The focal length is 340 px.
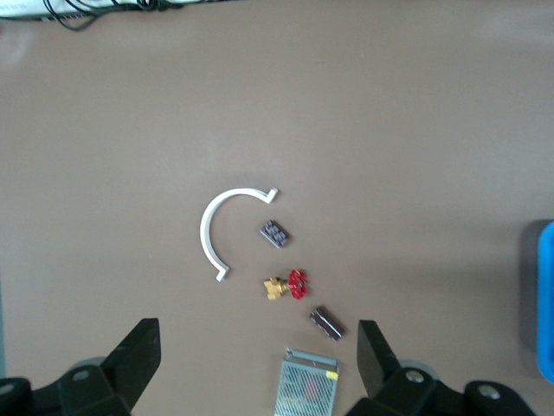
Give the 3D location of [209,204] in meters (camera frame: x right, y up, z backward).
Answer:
(-0.133, 0.014, -0.641)

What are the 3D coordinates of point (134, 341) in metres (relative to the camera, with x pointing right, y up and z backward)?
(-0.056, -0.050, -0.128)

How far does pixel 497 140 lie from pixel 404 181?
159mm

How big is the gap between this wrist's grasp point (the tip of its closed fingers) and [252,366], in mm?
538

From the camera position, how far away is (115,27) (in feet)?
2.142

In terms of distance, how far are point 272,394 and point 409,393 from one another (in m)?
0.624

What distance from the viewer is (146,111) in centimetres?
65.1

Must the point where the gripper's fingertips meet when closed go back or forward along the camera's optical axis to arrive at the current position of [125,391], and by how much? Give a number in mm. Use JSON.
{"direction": "back", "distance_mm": 44}

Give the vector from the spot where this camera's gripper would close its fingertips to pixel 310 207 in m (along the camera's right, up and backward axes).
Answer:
(0.065, 0.070, -0.442)

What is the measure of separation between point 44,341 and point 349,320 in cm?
65.8

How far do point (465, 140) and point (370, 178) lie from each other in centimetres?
16.5

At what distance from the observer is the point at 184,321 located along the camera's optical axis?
66.5cm

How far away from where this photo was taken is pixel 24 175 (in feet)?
2.332

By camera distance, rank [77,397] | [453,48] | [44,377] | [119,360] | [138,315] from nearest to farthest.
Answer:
1. [77,397]
2. [119,360]
3. [453,48]
4. [138,315]
5. [44,377]

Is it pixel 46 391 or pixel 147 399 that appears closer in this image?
pixel 46 391

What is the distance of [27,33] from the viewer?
2.260 feet

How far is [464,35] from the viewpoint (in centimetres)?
54.4

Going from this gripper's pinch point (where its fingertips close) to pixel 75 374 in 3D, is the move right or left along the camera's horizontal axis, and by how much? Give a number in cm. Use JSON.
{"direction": "left", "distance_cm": 5.3}

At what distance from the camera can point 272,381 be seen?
0.640m

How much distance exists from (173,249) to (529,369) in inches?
26.12

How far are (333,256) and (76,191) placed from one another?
54.0 centimetres

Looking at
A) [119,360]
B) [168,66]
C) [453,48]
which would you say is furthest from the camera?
[168,66]

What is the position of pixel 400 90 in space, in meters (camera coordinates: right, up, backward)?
(0.205, 0.205, -0.567)

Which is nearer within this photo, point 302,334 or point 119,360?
point 119,360

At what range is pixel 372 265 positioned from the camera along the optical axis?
593 millimetres

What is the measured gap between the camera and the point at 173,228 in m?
0.657

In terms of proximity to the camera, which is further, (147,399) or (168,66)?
(147,399)
